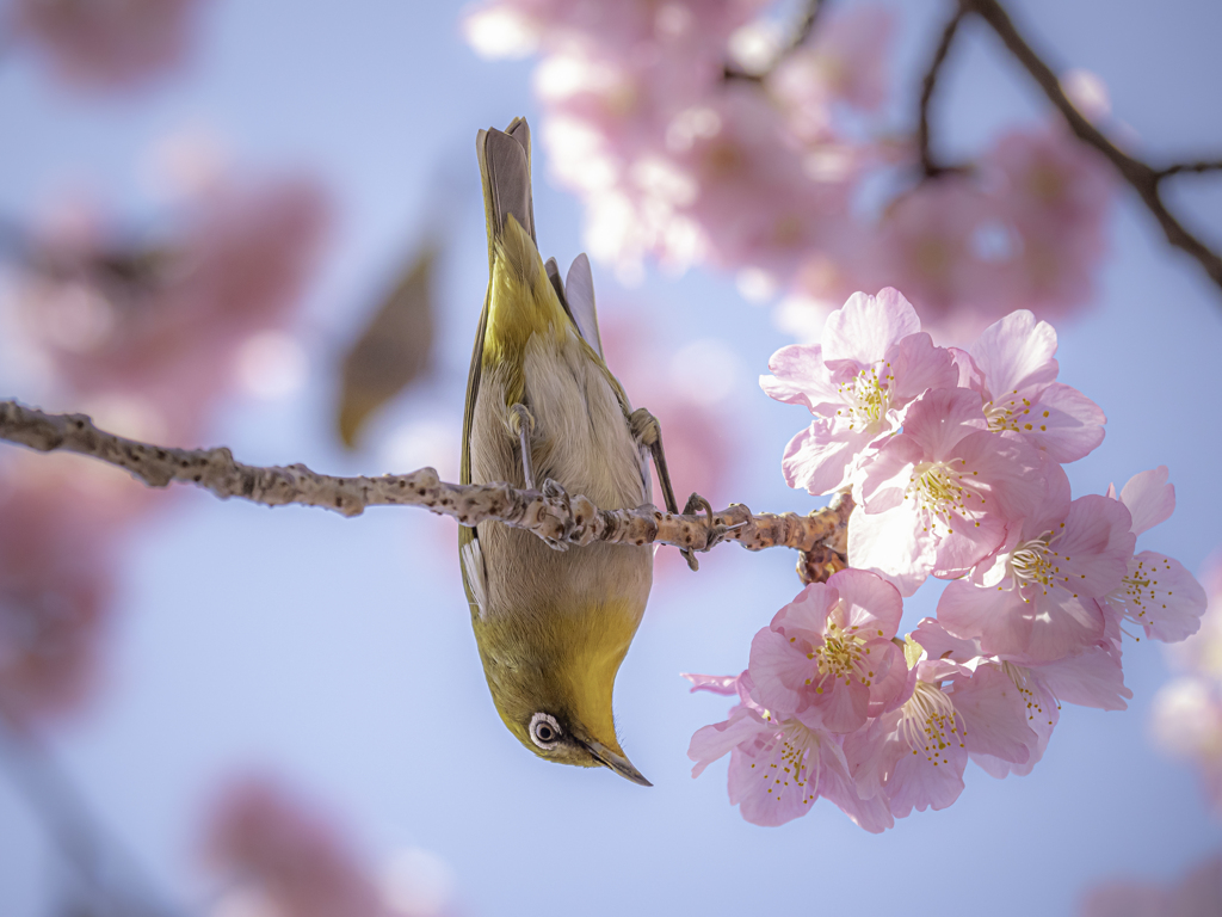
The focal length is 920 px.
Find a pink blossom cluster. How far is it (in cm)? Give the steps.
Location: (956, 527)
Endpoints: (853, 817), (1032, 318)
Size in the image = sqrt((1032 - 853)^2 + (817 - 318)^2) = 530 px
Actual size ≈ 8.0 cm
Depth = focal length * actual size / size in the image = 920 * 8.0 / 530 = 13.9 cm
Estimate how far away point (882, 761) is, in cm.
13.9
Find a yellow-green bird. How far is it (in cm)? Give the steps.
Location: (566, 447)
Endpoints: (517, 118), (575, 764)
Size in the image = sqrt((575 - 517)^2 + (764 - 118)^2) = 649 px
Actual size ≈ 12.9 cm
Depth = focal length * actual size / size in the image = 920 * 12.9 / 649 = 18.3 cm
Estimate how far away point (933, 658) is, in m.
0.14
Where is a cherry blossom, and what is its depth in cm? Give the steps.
Location: (940, 492)
Endpoints: (872, 570), (995, 434)
Size in the image = sqrt((995 - 872)^2 + (570 - 434)^2) = 183 px
Actual size ≈ 2.7 cm
Depth = focal length * actual size / size in the image = 920 * 2.7 / 183 = 13.6 cm
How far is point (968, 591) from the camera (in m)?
0.14
